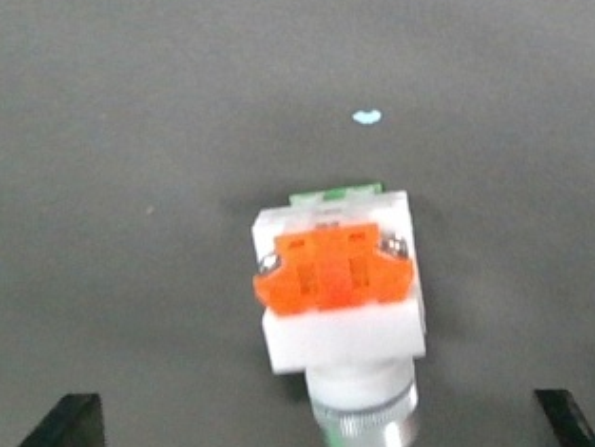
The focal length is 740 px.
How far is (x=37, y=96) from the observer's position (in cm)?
19.3

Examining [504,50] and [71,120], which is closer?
[504,50]

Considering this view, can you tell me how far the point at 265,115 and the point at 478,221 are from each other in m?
0.061

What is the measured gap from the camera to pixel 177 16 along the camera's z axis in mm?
180

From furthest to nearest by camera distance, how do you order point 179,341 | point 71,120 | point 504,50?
1. point 179,341
2. point 71,120
3. point 504,50

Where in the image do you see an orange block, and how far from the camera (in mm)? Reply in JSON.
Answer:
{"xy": [339, 303], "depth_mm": 171}

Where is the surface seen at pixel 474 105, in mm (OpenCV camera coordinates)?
(44, -29, 179)

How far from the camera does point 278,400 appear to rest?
0.713ft

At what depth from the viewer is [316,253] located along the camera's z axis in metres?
0.170

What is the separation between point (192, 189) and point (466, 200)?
0.072 m

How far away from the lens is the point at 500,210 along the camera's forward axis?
0.616 ft

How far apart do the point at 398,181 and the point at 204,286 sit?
6.1 centimetres

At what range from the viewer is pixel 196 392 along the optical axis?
0.220 meters

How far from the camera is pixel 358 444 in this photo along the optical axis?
0.618 ft

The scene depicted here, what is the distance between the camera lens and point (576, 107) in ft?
0.576

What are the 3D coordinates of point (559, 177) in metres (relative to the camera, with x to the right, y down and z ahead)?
(0.067, -0.012, 0.183)

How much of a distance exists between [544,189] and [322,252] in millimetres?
61

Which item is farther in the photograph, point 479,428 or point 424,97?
point 479,428
